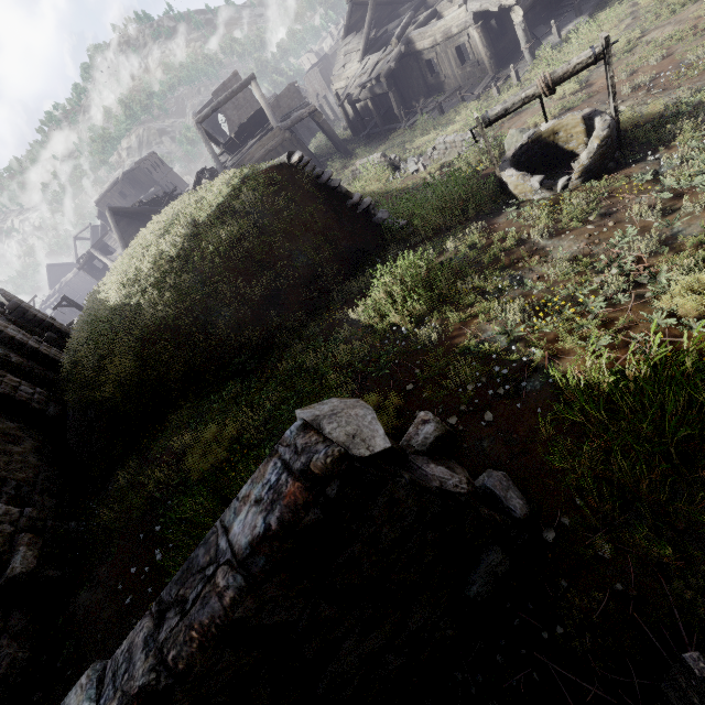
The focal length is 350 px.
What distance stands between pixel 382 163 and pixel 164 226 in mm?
9814

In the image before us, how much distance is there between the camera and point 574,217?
234 inches

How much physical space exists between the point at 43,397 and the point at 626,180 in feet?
44.2

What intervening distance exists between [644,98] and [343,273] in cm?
823

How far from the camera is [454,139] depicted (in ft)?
37.2

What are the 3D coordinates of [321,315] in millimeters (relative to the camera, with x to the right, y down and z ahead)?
(-662, -778, 7430)

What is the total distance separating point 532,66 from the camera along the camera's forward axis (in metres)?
15.5

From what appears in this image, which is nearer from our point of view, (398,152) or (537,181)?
(537,181)

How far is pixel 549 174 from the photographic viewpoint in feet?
24.0

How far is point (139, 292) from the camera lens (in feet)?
24.1

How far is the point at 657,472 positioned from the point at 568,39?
20.6m

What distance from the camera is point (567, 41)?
15016 millimetres

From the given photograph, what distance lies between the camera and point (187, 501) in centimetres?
416

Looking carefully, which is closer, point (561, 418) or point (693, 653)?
point (693, 653)

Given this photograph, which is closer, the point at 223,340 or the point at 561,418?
the point at 561,418

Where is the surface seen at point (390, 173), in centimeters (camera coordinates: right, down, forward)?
(147, -691, 1360)

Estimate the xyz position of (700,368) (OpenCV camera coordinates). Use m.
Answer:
(3.10, 0.14, 3.14)

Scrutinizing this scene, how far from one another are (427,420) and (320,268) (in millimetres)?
5780

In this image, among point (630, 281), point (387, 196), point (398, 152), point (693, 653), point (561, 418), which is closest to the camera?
point (693, 653)

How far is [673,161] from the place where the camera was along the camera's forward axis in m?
5.69

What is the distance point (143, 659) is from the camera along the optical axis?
1.37m

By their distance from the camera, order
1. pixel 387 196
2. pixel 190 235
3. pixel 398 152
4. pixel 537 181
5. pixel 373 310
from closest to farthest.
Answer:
1. pixel 373 310
2. pixel 537 181
3. pixel 190 235
4. pixel 387 196
5. pixel 398 152

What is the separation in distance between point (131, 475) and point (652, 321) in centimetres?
773
